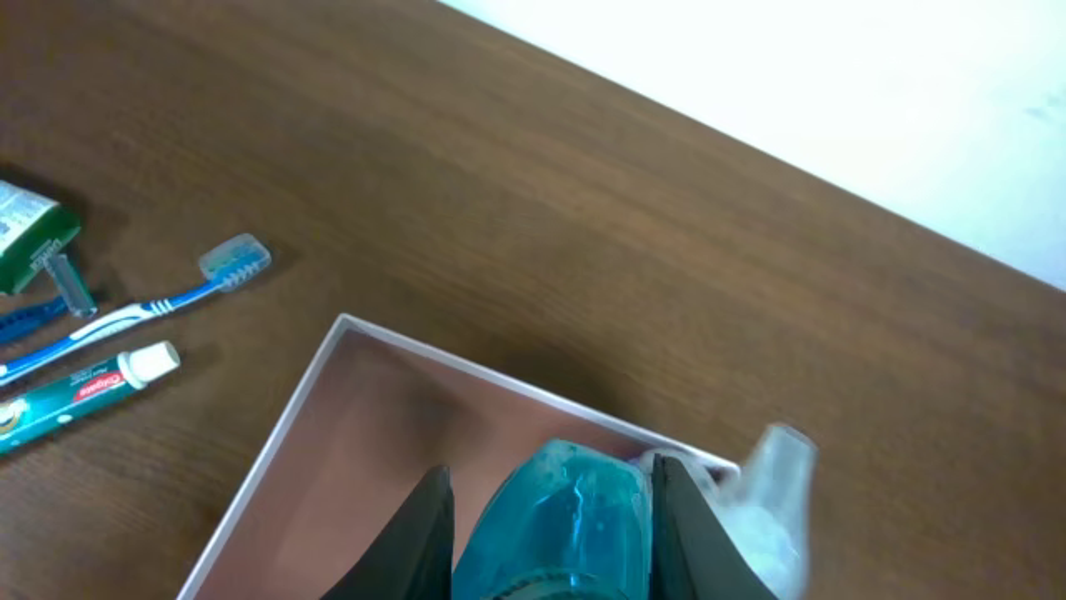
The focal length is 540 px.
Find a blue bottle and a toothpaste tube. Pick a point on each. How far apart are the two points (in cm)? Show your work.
Blue bottle: pixel (560, 540), depth ≈ 7.1 cm
Toothpaste tube: pixel (39, 410), depth ≈ 27.4 cm
Gap in the image plane ≈ 25.6 cm
Depth gap = 27.4 − 7.1 = 20.3 cm
Distance = √(gap in the image plane² + depth gap²) = √(25.6² + 20.3²) = 32.7 cm
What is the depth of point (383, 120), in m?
0.41
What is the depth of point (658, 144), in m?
0.44
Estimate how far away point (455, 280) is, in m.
0.36
